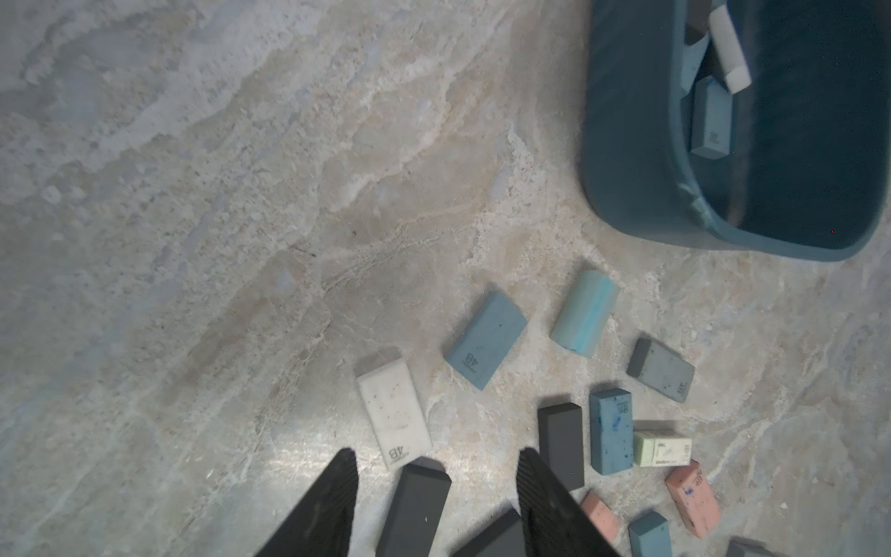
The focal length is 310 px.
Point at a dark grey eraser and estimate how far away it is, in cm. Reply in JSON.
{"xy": [422, 488], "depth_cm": 15.4}
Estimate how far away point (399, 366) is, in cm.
15.0
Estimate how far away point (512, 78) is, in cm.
17.3
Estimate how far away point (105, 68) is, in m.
0.12
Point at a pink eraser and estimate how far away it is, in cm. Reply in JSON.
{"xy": [688, 484], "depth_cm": 20.7}
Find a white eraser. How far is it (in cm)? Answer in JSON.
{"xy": [385, 385], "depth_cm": 14.7}
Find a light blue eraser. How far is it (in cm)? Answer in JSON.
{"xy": [589, 302], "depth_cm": 17.6}
